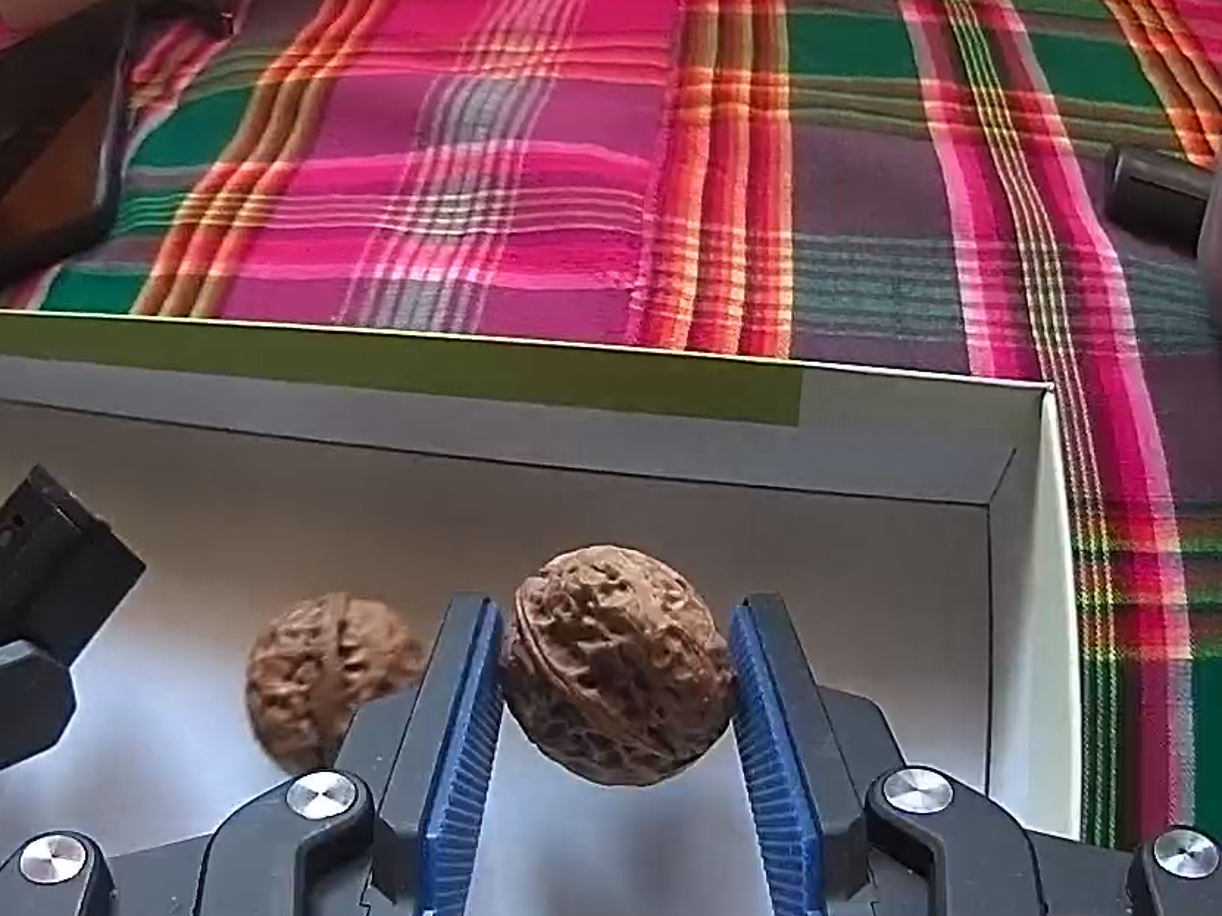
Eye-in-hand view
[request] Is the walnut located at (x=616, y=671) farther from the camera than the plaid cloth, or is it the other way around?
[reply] the plaid cloth
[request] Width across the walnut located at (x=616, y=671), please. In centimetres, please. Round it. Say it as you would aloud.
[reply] three centimetres
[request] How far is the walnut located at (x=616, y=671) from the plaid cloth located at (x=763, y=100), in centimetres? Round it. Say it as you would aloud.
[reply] seventeen centimetres
